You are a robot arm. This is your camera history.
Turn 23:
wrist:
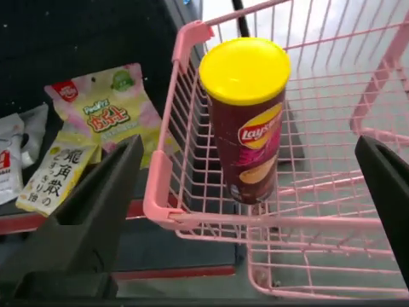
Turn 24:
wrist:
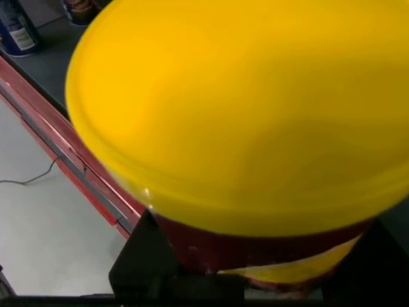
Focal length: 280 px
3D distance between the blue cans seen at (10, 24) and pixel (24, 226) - 1.062 m
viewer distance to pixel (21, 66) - 0.498 m
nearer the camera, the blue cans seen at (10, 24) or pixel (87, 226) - The blue cans seen at (10, 24)
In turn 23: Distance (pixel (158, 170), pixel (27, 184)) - 0.466 m
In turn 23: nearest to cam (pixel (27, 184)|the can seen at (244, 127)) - The can seen at (244, 127)
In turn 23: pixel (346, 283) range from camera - 0.779 m
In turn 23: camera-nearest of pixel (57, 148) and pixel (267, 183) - Pixel (267, 183)
